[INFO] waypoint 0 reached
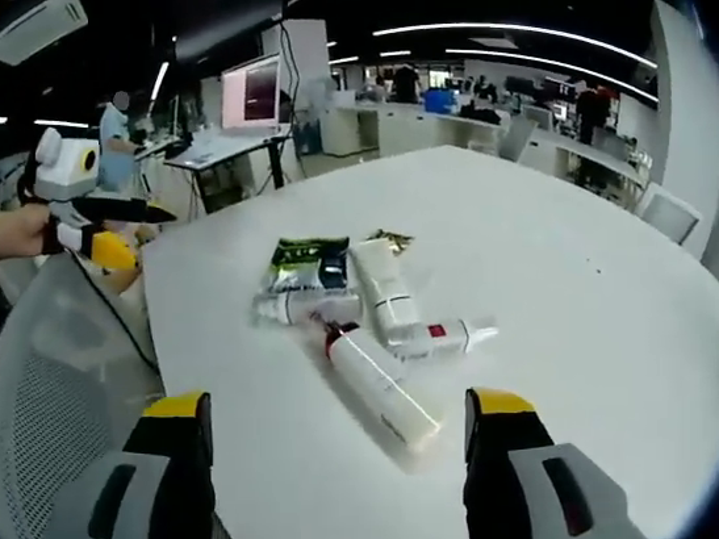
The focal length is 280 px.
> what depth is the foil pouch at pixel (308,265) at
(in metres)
Roughly 0.396 m
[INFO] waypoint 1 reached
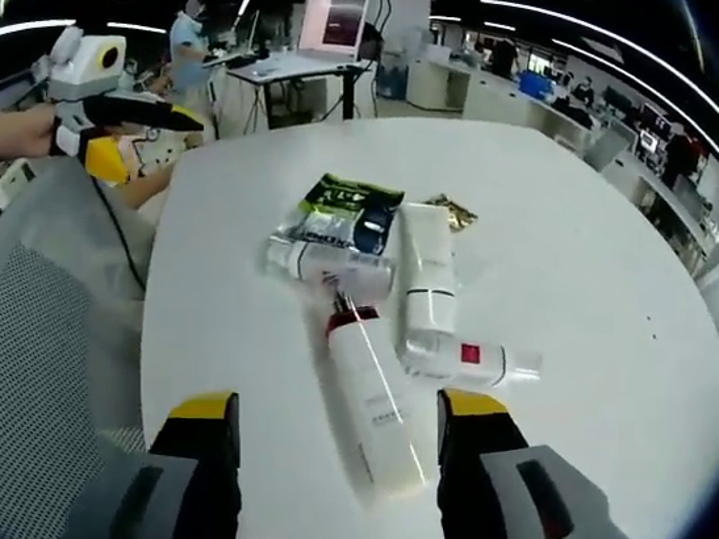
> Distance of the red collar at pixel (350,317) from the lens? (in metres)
Roughly 0.190 m
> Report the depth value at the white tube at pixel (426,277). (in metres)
Roughly 0.233 m
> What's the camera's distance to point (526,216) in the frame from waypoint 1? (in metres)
Roughly 0.372 m
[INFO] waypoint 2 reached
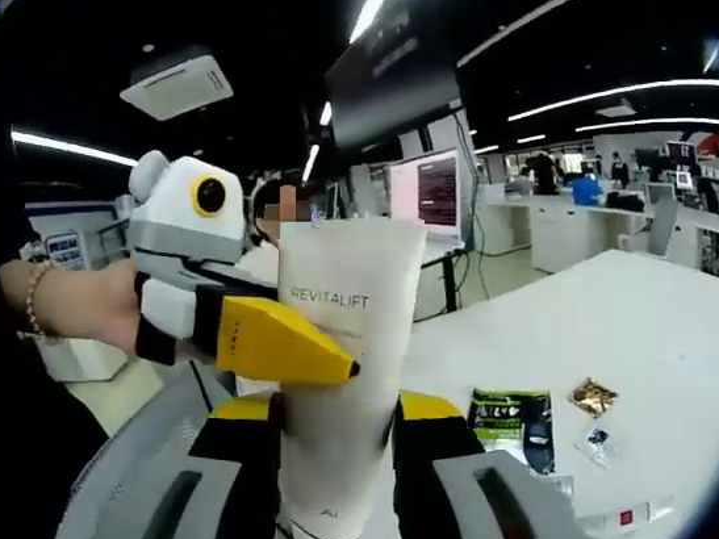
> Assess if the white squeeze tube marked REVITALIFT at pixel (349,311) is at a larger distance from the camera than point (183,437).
No
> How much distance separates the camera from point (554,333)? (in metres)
Roughly 0.425 m
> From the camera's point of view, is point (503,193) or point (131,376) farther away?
Point (503,193)
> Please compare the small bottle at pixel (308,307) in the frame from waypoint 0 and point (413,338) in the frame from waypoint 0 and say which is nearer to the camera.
Point (413,338) in the frame from waypoint 0
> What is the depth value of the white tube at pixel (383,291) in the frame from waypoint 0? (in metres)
Roughly 0.309 m
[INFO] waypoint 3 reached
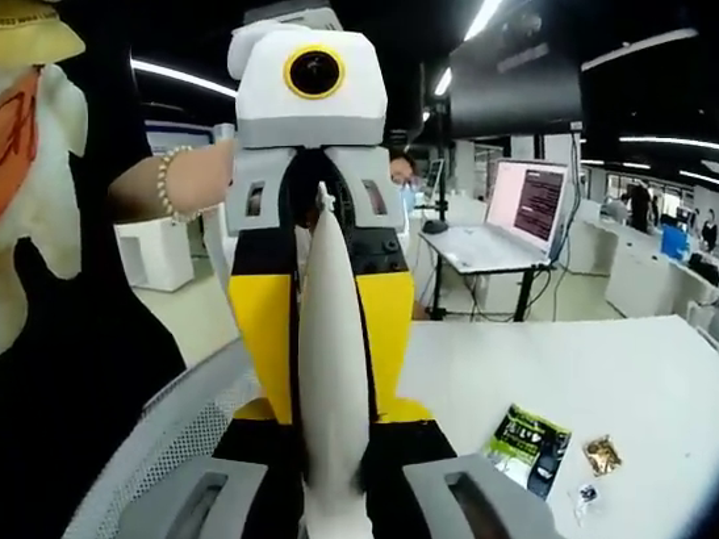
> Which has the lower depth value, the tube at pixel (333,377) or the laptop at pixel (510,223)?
The tube
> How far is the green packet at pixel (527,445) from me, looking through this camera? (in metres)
Roughly 0.265 m
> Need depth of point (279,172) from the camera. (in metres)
Roughly 0.126 m
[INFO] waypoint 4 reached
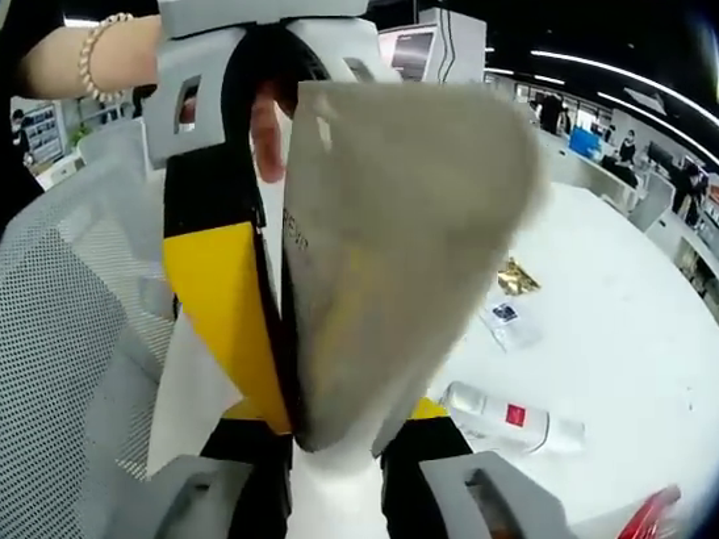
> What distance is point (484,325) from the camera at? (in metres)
Roughly 0.250 m
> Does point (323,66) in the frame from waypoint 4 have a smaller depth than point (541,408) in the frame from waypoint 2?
Yes
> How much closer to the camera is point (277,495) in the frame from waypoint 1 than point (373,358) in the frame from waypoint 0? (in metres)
0.093 m
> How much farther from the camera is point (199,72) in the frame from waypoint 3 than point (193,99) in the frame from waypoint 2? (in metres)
0.565 m
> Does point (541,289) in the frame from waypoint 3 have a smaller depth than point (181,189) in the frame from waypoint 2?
No
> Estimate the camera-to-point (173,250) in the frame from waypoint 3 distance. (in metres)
Roughly 2.523 m
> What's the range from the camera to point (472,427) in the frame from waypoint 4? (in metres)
Roughly 0.151 m
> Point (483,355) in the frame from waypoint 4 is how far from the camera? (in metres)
Roughly 0.222 m
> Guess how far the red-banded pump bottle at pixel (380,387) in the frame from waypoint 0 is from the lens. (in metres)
Roughly 0.206 m
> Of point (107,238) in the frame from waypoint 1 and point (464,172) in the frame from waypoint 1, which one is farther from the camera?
Point (464,172) in the frame from waypoint 1
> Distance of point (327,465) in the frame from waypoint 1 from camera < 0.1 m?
No
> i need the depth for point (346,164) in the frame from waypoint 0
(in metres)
Roughly 3.411 m
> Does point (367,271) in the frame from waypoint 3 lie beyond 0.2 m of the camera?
No
